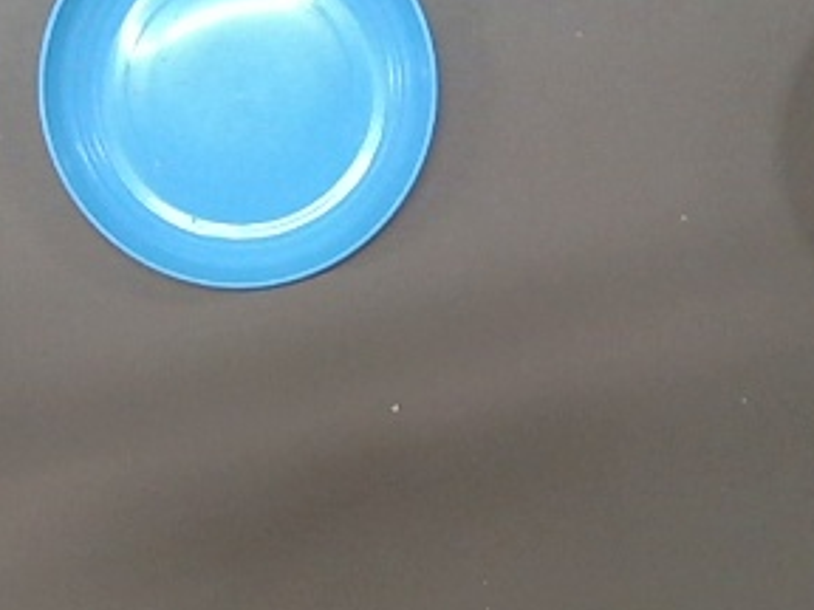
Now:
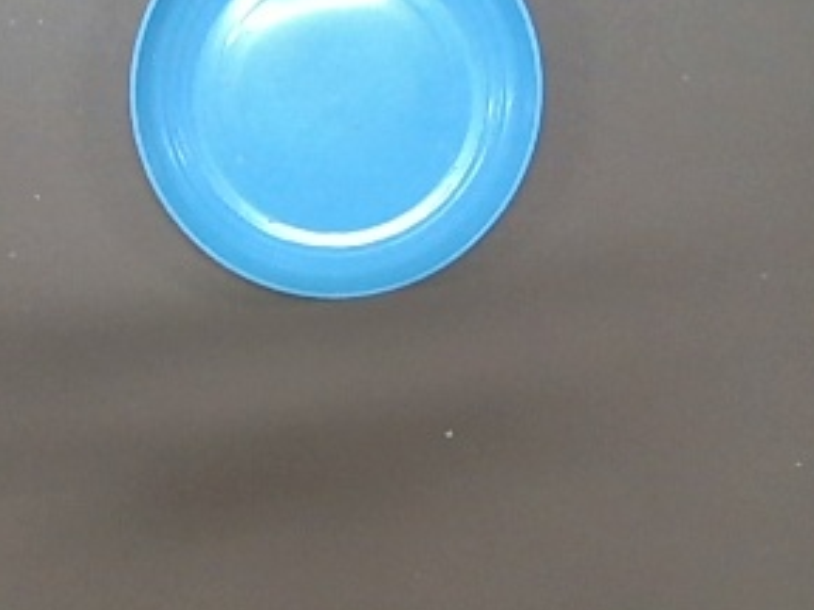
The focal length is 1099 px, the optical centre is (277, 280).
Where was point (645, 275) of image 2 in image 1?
[566, 230]
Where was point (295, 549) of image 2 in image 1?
[260, 537]
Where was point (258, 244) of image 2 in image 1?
[183, 243]
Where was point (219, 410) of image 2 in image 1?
[169, 410]
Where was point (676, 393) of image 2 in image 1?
[613, 343]
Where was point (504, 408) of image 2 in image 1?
[446, 376]
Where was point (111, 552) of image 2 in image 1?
[83, 559]
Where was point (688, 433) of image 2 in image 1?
[630, 380]
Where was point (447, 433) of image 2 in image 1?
[394, 407]
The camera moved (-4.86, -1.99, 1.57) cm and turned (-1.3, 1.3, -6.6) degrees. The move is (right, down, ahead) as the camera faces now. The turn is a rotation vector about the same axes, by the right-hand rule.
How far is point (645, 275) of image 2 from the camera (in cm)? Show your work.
Same point in image 1: (566, 230)
Lens distortion: small
Without the rotation = (566, 230) rotated by (1.3, -1.3, 6.6) degrees = (545, 237)
Parallax in x = 545 − 645 = -100 px
Pixels from centre = 545 − 277 = 268 px
Depth = (focal length × move right − pixels from centre × move ahead) / parallax = (1099 × (-4.86) − 268 × 1.57) / (-100) = (-5341.14 − 420.76) / (-100) = -5761.9 / (-100) = 57.6 cm
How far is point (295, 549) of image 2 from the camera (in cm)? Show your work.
Same point in image 1: (260, 537)
Lens distortion: small
Without the rotation = (260, 537) rotated by (1.3, -1.3, 6.6) degrees = (207, 506)
Parallax in x = 207 − 295 = -88 px
Pixels from centre = 207 − 277 = -70 px
Depth = (focal length × move right − pixels from centre × move ahead) / parallax = (1099 × (-4.86) − (-70) × 1.57) / (-88) = (-5341.14 − (-109.9)) / (-88) = -5231.24 / (-88) = 59.4 cm
